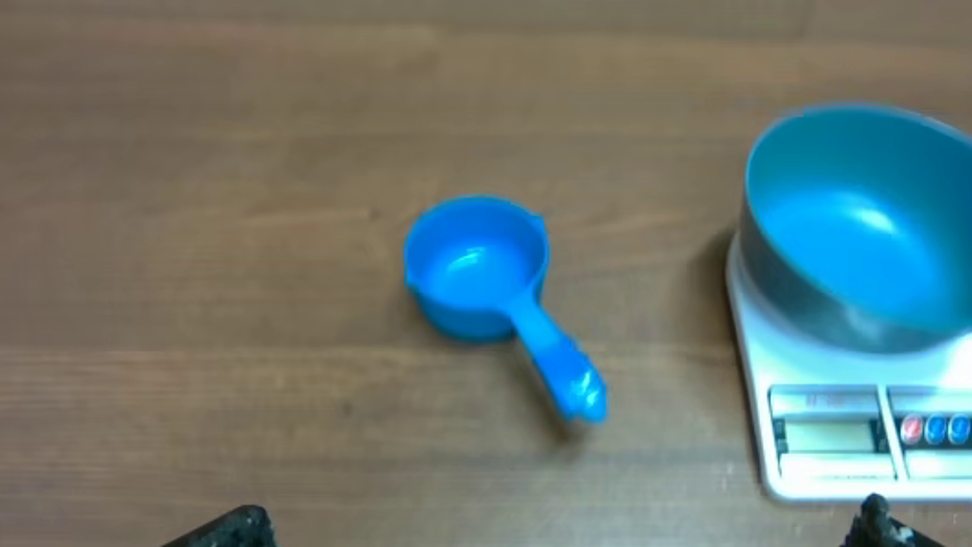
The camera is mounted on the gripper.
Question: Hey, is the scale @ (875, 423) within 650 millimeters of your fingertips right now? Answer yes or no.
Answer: Yes.

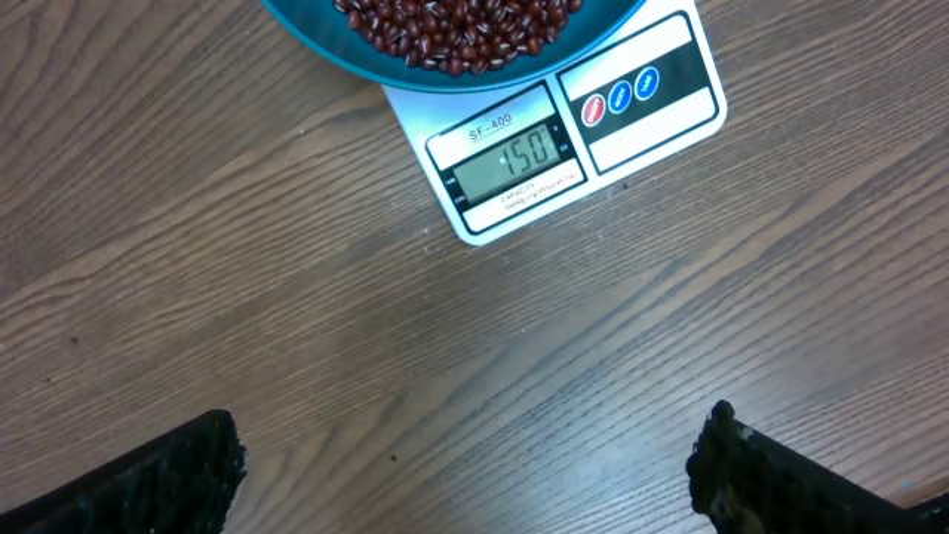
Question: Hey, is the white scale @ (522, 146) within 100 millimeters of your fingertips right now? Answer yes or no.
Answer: No.

